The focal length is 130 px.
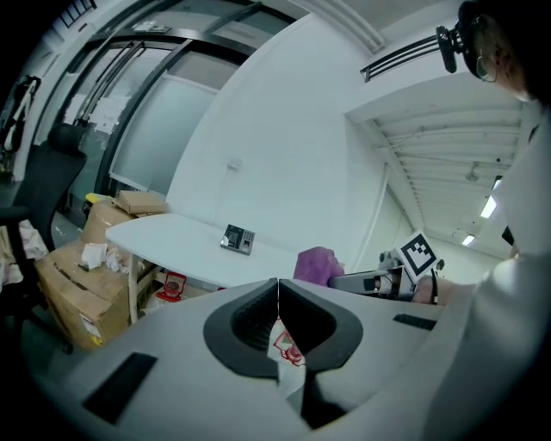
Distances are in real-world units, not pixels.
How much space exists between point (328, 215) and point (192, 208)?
1.26 m

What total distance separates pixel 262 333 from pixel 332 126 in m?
1.65

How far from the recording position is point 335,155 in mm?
1223

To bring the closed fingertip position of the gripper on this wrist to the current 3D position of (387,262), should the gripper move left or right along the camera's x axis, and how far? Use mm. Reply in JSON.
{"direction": "right", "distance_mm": 219}

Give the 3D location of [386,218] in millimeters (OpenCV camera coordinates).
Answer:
(2242, -25, 2189)

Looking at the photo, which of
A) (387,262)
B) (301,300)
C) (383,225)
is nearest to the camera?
(301,300)

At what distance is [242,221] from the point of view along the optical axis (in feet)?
3.30

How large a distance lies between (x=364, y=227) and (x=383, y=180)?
853mm

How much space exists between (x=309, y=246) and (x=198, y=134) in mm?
1385

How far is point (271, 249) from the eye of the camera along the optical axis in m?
0.93

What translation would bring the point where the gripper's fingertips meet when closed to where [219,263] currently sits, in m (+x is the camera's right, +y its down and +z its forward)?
(-0.225, 0.113, 0.347)

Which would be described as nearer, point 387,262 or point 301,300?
point 301,300

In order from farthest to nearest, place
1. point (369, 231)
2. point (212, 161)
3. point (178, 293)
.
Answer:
point (369, 231) → point (212, 161) → point (178, 293)

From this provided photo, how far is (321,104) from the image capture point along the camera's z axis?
1.05 metres

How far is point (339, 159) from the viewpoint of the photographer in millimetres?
1256

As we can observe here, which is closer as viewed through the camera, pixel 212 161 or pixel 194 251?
pixel 194 251

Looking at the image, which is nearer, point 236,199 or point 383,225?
point 236,199

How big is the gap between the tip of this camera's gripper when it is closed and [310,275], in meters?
0.12

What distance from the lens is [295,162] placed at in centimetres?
107.6

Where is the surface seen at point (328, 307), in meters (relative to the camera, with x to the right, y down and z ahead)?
(0.029, 0.049, 0.061)

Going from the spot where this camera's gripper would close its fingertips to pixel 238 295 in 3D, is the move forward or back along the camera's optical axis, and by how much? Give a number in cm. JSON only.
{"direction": "back", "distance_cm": 3.5}

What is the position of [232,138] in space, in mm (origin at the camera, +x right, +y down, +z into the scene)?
(-326, -613, 857)

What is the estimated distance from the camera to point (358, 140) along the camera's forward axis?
133.3 centimetres

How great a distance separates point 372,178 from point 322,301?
2.11 metres

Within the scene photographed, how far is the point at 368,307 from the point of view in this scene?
2.22 inches

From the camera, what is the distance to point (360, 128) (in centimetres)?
131.4

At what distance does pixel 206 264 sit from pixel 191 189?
0.66 m
